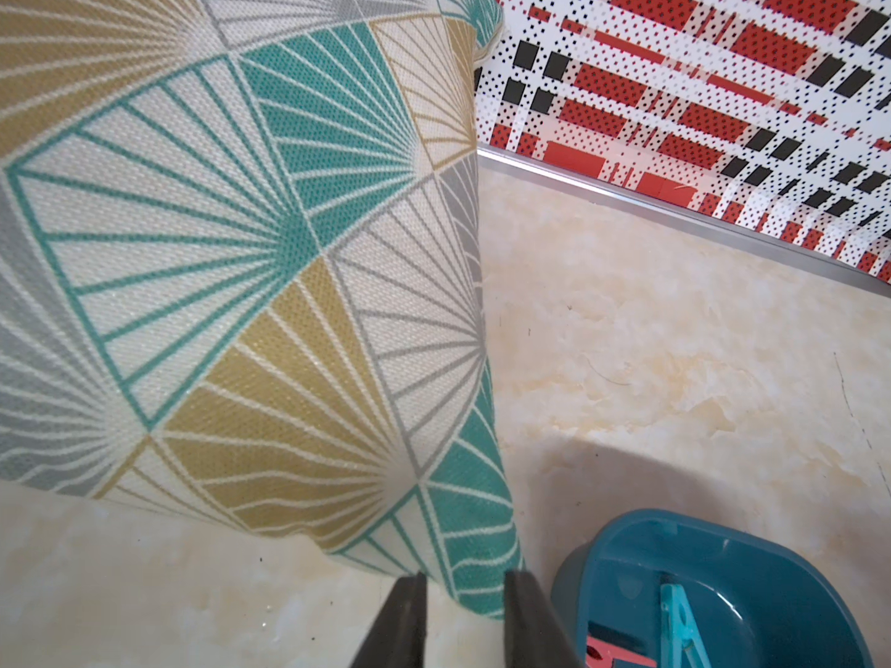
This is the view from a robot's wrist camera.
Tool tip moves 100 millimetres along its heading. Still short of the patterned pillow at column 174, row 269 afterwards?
no

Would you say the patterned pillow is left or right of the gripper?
left

